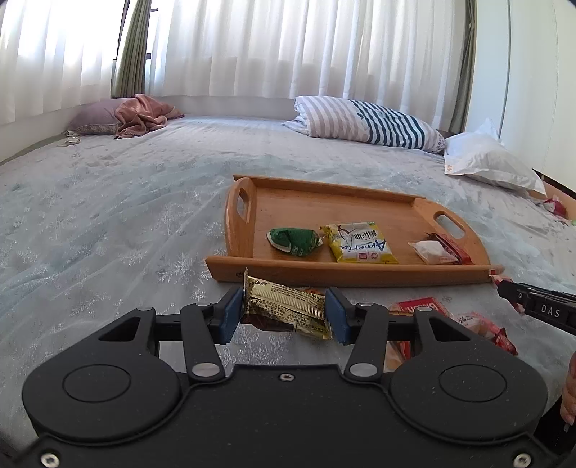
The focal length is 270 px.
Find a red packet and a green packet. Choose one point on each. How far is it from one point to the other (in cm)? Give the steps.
Red packet: at (452, 247), depth: about 32.7 cm
Green packet: at (293, 241), depth: about 28.5 cm
Gap in the image plane: about 22.5 cm
Depth gap = 32.7 - 28.5 = 4.2 cm
Straight-line distance = sqrt(gap in the image plane^2 + depth gap^2) = sqrt(22.5^2 + 4.2^2) = 22.9 cm
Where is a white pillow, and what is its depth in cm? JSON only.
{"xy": [486, 158], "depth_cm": 87.4}
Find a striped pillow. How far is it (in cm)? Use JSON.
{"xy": [367, 124], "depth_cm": 126.8}
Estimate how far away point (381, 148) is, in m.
1.183
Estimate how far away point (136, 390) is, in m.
0.046
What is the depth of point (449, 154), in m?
1.345
